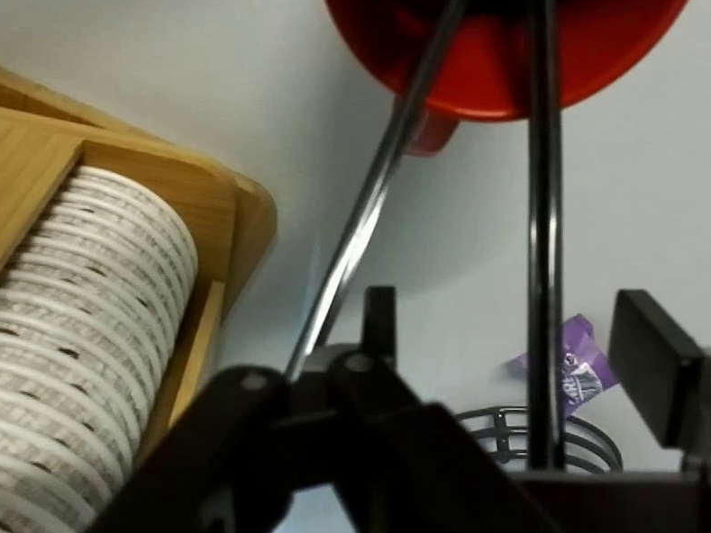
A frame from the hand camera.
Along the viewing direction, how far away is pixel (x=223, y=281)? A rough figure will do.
30 centimeters
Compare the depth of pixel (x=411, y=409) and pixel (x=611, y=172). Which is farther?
Pixel (x=611, y=172)
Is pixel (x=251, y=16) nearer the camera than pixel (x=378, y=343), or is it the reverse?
Pixel (x=378, y=343)
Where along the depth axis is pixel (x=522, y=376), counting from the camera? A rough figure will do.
40 centimeters
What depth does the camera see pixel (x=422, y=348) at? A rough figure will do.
38 centimeters
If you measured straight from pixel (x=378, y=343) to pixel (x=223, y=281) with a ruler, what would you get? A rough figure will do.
18 centimeters
